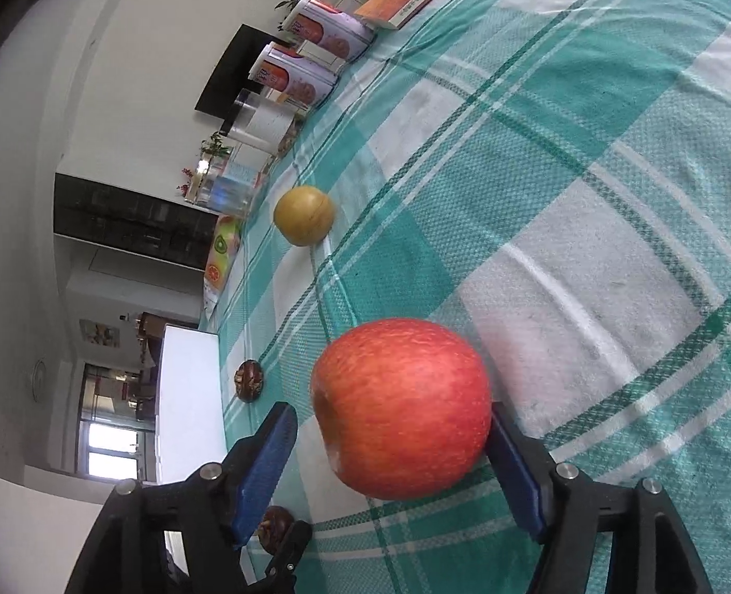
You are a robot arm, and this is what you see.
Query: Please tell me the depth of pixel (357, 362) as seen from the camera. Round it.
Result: 9 cm
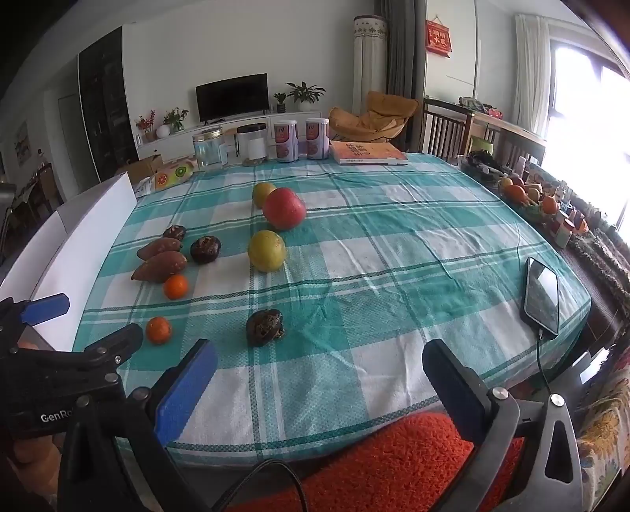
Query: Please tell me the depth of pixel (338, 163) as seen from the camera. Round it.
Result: 62 cm
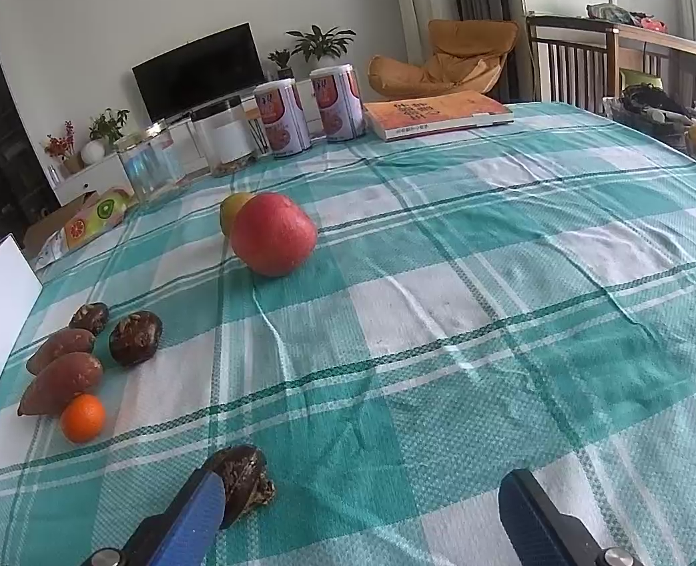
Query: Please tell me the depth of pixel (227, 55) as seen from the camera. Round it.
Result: 252 cm
